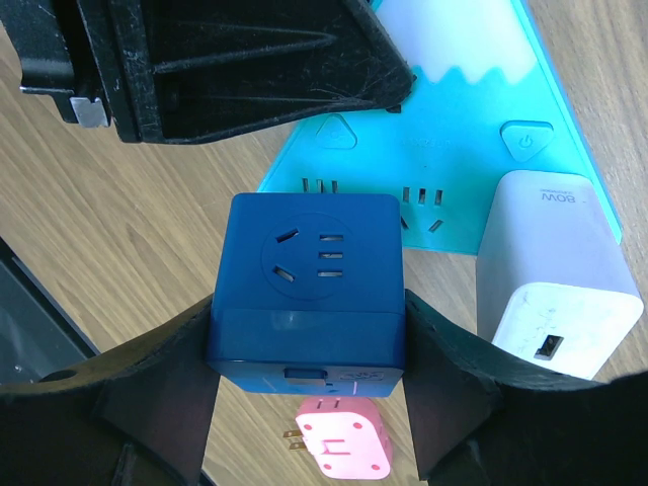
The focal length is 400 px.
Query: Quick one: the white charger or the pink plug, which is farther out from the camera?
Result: The pink plug.
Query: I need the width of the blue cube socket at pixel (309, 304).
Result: 5.8 centimetres.
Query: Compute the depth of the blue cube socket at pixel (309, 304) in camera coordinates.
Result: 12.1 centimetres.
